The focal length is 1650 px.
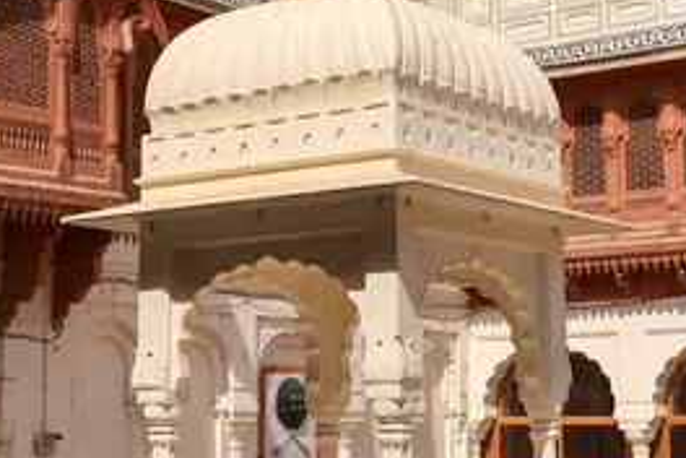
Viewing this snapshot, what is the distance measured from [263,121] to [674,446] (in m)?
11.8

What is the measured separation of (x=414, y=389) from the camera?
34.5ft

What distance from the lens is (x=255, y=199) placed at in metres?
11.1

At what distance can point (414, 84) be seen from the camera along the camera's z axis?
10.8 m

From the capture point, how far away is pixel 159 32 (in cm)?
1674

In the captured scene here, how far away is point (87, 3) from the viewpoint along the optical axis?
16499 mm

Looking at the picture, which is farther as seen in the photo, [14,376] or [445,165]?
[14,376]

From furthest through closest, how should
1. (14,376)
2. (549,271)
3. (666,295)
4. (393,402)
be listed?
(666,295), (14,376), (549,271), (393,402)

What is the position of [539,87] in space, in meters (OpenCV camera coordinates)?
(1.47, -1.06, 12.32)

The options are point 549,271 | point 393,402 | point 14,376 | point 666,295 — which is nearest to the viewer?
point 393,402

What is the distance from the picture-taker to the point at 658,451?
2117cm

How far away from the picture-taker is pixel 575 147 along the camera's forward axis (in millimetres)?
21949

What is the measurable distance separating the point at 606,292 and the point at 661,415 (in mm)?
1706

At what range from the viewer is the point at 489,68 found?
11.7 m

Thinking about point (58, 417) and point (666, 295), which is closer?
point (58, 417)

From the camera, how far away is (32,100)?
15791 mm

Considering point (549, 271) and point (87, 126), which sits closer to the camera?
point (549, 271)

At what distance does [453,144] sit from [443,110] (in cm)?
24

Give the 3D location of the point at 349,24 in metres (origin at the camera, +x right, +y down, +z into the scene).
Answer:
(0.04, -1.36, 11.01)

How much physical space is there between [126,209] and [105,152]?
4.77 m

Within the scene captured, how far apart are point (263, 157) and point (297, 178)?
38 cm

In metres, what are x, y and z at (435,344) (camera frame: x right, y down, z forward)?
(1.25, 1.57, 22.35)

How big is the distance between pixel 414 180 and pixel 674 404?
11.8 m
